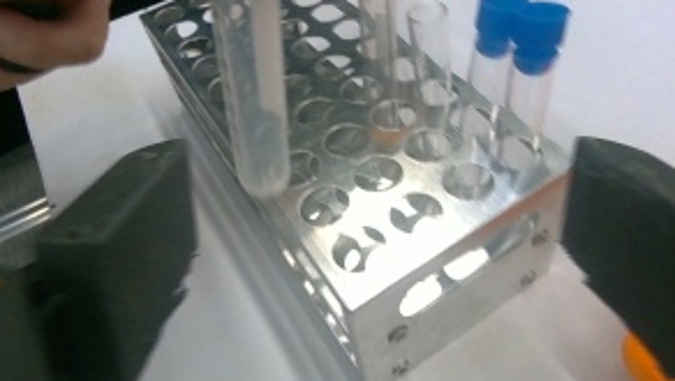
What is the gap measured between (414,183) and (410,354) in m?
0.070

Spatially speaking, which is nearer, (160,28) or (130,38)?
(160,28)

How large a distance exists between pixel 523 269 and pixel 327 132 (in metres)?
0.100

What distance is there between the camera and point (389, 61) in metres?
0.222

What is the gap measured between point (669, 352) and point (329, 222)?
4.46 inches

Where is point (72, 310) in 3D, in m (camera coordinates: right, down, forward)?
(-0.036, 0.016, 0.068)

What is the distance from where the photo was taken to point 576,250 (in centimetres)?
9.6

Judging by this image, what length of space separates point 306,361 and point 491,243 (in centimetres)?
9.5

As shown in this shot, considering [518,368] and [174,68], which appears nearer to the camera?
[518,368]

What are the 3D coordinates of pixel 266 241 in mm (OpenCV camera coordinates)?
(-37, 27, 266)

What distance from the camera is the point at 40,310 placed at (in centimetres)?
6.4

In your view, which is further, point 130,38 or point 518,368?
point 130,38

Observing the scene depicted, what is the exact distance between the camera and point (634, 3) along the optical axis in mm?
360

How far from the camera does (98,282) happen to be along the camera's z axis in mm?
67

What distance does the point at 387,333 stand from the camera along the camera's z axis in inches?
7.01

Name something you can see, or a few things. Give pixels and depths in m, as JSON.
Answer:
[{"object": "metal rack", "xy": [398, 232], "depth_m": 0.169}]

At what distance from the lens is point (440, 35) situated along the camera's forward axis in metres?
0.187

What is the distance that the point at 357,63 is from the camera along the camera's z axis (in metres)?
0.236
